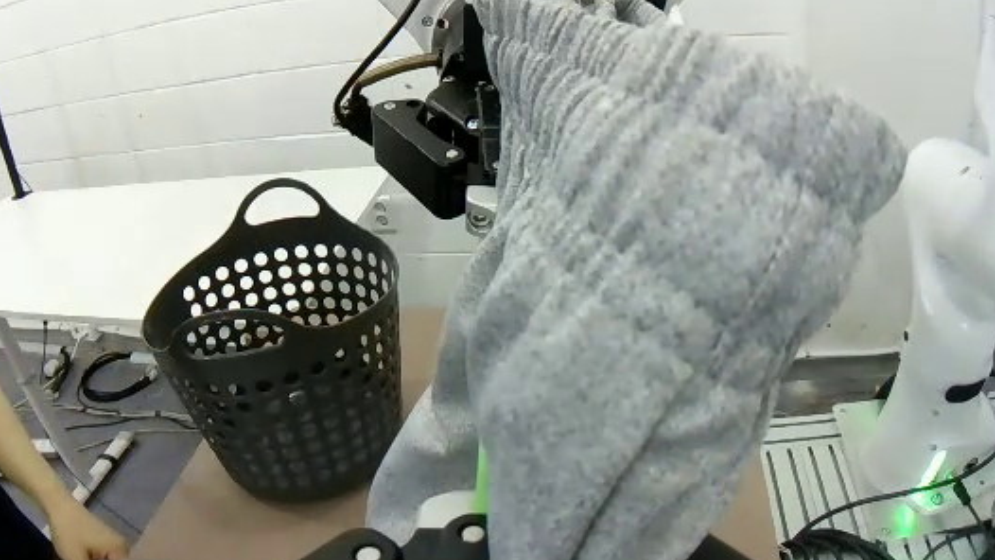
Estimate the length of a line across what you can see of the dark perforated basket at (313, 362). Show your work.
Real size ~ 24.4 cm
Edges: (210, 444), (389, 249)
Size in pixels = sqrt((389 - 210)**2 + (444 - 249)**2) = 265 px
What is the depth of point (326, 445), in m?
0.584
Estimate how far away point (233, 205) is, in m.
1.367
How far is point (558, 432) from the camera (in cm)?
7.3
